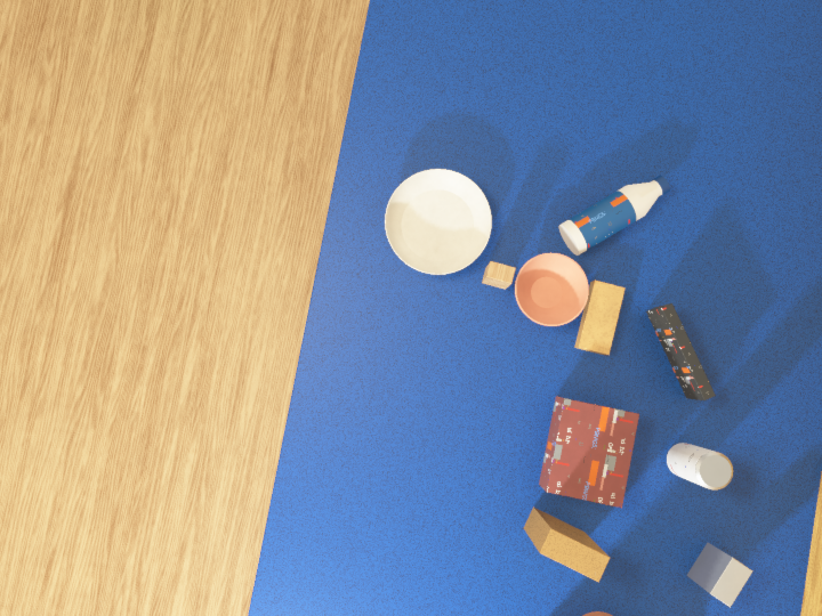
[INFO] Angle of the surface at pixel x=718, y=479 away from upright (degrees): 89
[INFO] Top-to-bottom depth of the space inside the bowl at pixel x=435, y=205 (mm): 34
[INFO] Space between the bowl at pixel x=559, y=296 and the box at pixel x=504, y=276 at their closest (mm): 8
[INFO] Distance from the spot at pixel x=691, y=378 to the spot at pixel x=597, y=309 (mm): 172
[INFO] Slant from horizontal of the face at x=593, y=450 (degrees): 0
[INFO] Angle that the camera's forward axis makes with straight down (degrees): 4
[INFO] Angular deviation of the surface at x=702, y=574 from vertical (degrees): 0
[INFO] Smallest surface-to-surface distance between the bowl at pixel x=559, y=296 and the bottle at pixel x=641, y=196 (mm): 20
